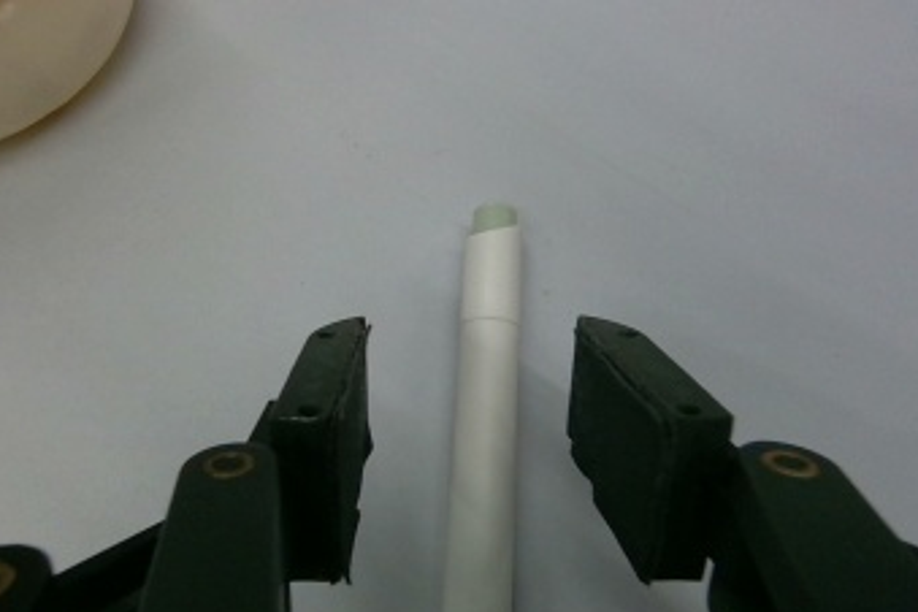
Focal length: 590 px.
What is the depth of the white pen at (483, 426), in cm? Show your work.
Real span ~ 1.3 cm
Edges: (455, 426), (518, 427)
Apparent span = sqrt((518 - 455)**2 + (427 - 426)**2) = 63 px
Distance from the camera = focal length * real span / apparent span = 590 * 1.3 / 63 = 12.2 cm
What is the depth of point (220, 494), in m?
0.063
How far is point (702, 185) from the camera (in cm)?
14.4
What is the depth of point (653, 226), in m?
0.141
